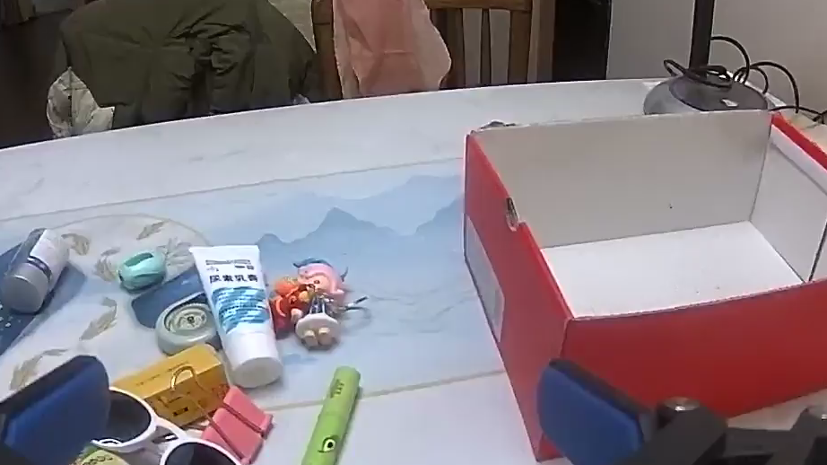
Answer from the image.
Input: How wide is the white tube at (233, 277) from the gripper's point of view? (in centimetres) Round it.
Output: 4cm
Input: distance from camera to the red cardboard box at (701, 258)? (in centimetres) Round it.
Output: 48cm
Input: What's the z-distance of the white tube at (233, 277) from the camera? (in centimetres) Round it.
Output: 46cm
